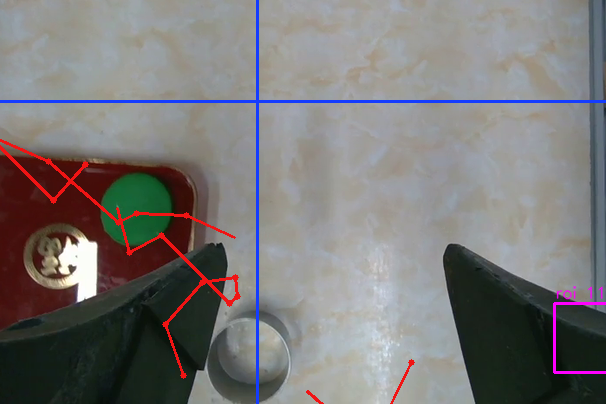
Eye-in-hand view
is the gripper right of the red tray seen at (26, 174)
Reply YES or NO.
YES.
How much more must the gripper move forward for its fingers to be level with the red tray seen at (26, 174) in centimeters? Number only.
14.7
